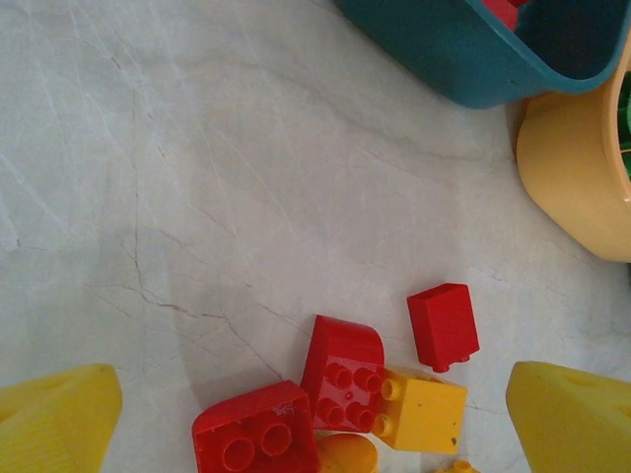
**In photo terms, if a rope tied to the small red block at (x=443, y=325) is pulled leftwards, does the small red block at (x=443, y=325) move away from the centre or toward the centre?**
toward the centre

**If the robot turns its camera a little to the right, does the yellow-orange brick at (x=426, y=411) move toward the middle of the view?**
yes

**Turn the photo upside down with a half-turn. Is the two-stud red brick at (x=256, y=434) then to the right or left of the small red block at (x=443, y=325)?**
right

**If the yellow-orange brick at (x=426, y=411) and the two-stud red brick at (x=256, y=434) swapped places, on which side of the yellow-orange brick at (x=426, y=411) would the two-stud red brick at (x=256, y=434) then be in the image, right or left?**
right

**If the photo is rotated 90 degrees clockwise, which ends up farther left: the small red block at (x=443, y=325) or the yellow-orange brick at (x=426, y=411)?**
the yellow-orange brick

